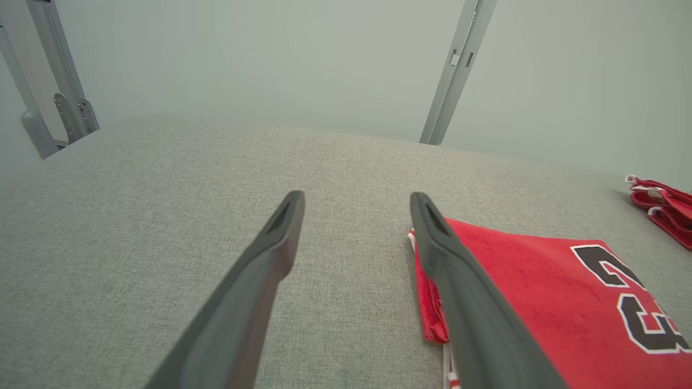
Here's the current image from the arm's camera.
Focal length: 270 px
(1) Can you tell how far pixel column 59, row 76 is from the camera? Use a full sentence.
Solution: The distance between the lens and pixel column 59, row 76 is 67.1 centimeters.
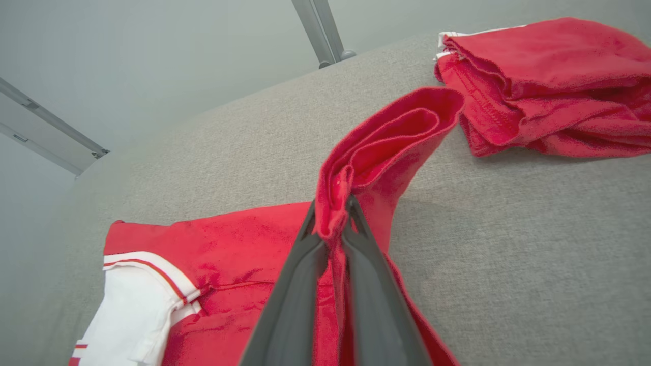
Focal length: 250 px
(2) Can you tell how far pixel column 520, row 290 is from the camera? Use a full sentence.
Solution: The distance between the lens and pixel column 520, row 290 is 14.9 centimeters.
